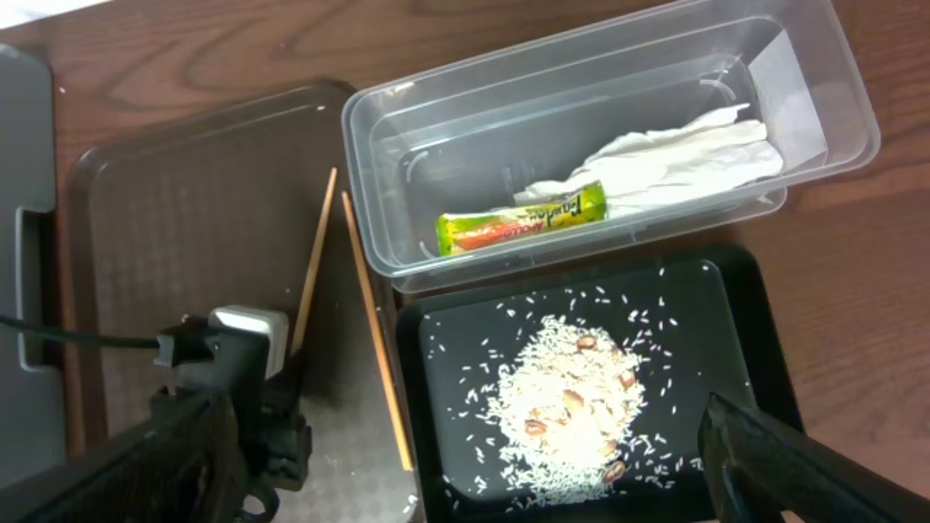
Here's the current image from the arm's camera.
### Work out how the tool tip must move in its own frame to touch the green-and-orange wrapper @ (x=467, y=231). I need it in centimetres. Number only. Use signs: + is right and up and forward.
(0.3, -6.3, 27.5)

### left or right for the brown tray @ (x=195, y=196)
left

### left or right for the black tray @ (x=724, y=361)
right

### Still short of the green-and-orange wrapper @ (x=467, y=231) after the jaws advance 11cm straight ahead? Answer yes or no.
yes

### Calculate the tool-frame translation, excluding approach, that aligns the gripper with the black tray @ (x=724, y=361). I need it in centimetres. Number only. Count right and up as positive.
(20.0, -14.9)

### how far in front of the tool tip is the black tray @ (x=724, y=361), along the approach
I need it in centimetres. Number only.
22.4

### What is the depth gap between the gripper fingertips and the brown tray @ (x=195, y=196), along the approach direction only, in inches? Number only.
13.8

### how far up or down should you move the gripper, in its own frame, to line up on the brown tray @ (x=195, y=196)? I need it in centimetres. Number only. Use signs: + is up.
-5.8

